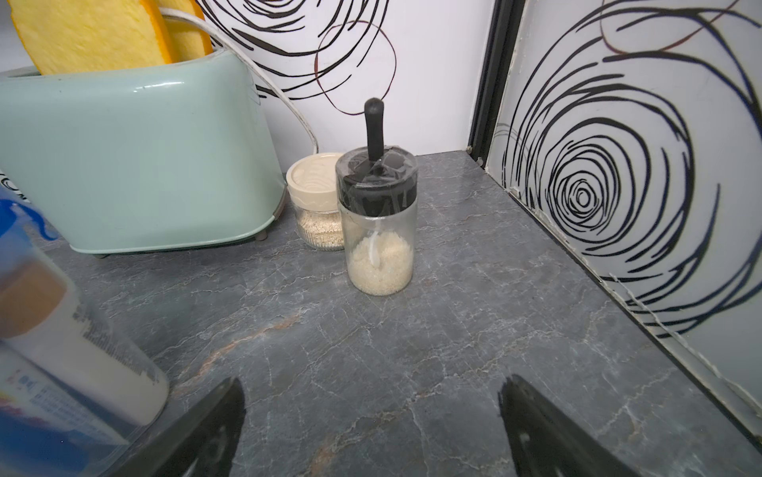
### Would the hand remain short of the toaster @ [135, 152] following a 10 cm forward move along its axis? (yes/no)
yes

### Move the jaws to point at the toaster @ [135, 152]: how far each way?
left by 19.9 cm, up by 4.8 cm

